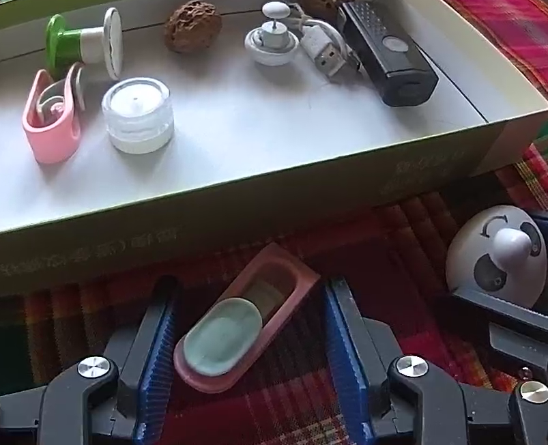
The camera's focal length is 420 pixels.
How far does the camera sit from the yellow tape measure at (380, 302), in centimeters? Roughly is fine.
yellow tape measure not found
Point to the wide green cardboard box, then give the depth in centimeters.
(87, 254), 11 centimetres
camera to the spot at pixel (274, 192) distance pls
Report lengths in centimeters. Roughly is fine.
about 12 centimetres
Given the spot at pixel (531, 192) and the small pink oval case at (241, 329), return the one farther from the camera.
the spot at pixel (531, 192)
